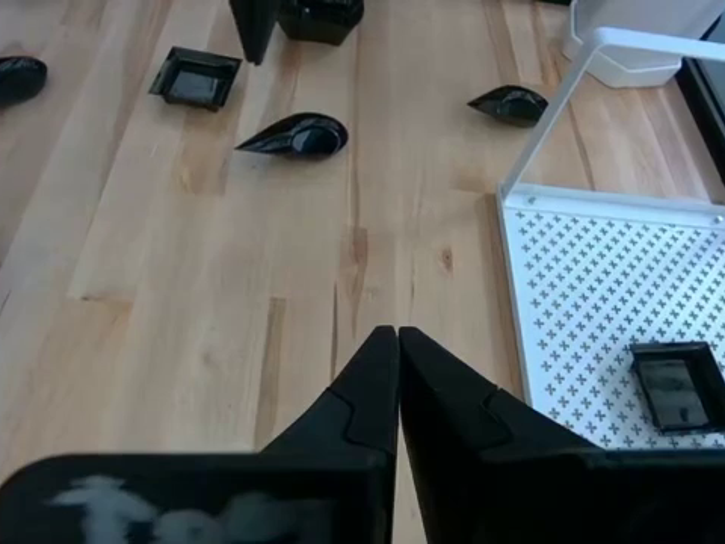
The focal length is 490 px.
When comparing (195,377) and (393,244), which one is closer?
(195,377)

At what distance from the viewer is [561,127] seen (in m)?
0.466

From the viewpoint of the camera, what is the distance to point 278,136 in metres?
0.385

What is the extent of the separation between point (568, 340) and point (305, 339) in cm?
18.4

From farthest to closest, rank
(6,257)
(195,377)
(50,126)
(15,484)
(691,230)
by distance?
(691,230), (50,126), (6,257), (195,377), (15,484)

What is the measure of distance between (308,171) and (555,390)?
0.800 ft

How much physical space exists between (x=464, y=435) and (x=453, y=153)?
1.286 feet

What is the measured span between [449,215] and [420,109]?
12.0cm

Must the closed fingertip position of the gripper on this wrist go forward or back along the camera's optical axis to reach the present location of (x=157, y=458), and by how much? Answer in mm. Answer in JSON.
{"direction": "back", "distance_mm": 74}

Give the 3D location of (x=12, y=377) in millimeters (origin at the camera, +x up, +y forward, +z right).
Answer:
(-62, 285, -205)

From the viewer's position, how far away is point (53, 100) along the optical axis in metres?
0.397

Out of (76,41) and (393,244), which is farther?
(76,41)

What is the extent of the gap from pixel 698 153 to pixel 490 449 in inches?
21.31

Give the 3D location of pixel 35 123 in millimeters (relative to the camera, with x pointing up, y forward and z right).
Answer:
(117, 382, -257)

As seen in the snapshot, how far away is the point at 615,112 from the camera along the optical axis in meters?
0.491

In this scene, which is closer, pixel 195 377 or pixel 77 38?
pixel 195 377

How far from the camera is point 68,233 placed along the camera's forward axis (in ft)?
1.107

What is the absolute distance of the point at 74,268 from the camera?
12.82 inches

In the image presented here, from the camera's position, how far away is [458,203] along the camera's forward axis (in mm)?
401

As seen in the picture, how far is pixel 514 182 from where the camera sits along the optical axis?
0.386 meters

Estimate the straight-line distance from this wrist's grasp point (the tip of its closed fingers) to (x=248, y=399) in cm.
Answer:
21.3

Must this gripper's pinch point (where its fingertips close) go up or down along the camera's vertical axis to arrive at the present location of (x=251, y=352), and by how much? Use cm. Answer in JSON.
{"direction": "down", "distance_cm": 3.3}

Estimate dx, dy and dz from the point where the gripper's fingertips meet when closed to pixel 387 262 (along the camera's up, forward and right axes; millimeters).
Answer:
(26, 253, 8)

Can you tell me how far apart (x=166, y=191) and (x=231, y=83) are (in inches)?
4.70

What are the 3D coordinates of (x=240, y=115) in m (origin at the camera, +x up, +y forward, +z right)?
(0.133, 0.417, -0.103)

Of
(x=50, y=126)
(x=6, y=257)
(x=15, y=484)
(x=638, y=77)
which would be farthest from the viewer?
(x=638, y=77)

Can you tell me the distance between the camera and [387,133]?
0.429 m
